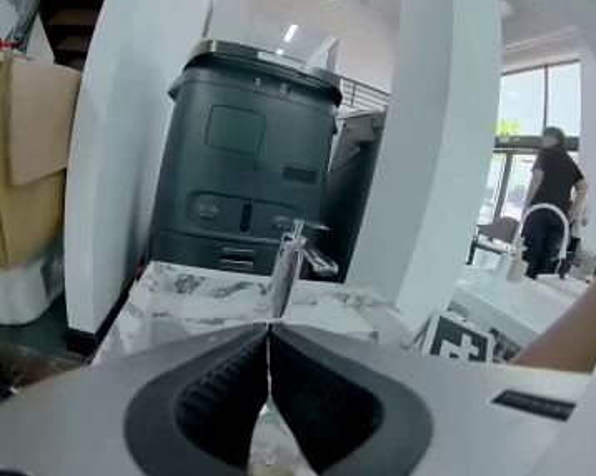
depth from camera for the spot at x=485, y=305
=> Approx. 62.3 cm
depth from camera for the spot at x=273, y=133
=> Approx. 68.7 cm
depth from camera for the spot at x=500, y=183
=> Approx. 465.1 cm
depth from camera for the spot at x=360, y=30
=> Approx. 418.2 cm
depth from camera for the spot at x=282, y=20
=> Approx. 382.2 cm
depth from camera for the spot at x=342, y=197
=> Approx. 113.2 cm
